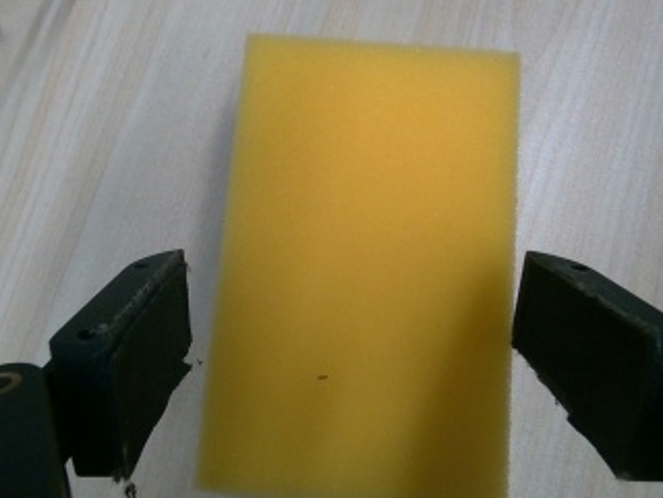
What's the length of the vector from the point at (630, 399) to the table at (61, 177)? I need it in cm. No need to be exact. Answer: Approx. 16 cm.
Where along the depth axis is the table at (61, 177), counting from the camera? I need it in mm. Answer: Approx. 140 mm.
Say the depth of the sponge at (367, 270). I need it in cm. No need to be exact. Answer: Approx. 10 cm.
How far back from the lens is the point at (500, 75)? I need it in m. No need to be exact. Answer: Approx. 0.11 m.
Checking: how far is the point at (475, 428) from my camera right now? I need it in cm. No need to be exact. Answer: Approx. 10 cm.
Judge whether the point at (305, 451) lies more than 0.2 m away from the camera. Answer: Nope.
